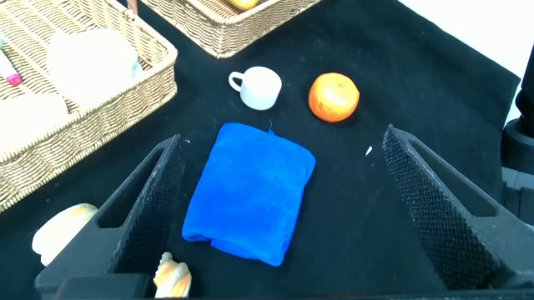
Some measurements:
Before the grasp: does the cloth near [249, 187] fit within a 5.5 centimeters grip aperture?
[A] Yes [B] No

B

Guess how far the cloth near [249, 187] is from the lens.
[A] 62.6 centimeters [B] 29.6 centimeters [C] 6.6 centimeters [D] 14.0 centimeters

B

